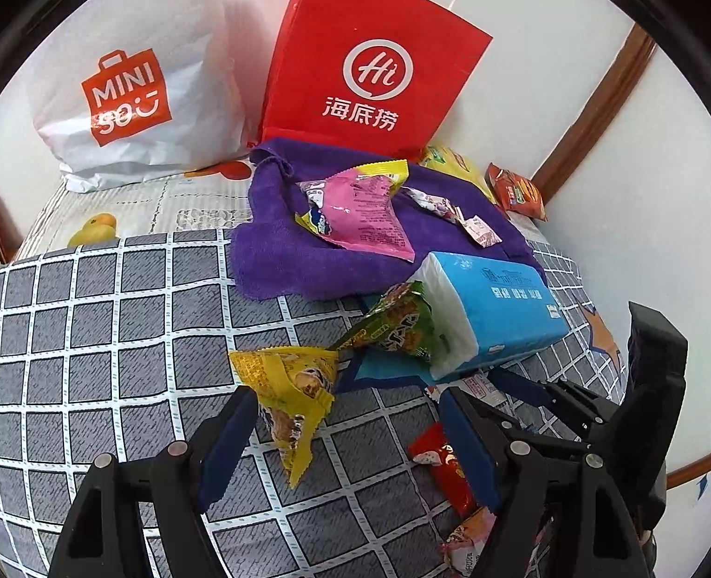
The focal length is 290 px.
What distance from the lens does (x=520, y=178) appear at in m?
0.57

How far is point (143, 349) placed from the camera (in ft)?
0.47

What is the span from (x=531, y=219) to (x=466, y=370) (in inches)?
27.06

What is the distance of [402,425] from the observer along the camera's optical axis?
17.3 centimetres

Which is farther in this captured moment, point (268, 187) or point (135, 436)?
point (268, 187)

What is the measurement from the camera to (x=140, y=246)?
0.17 m

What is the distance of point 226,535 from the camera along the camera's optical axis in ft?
0.31

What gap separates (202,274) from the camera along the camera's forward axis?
0.617 feet

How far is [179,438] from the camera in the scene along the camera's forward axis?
0.389 ft

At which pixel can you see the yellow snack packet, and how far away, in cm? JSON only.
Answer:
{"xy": [291, 394], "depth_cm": 10.9}

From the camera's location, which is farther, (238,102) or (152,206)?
(238,102)

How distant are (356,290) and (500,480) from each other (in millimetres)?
166

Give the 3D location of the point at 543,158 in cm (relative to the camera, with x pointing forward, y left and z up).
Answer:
(57.6, -49.4, 35.8)

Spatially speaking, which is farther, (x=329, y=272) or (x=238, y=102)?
(x=238, y=102)

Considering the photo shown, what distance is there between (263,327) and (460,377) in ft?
0.50

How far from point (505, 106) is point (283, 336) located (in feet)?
1.97

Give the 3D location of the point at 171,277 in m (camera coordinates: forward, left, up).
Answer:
(0.178, 0.135, 0.012)

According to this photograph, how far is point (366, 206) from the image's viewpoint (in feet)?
0.70
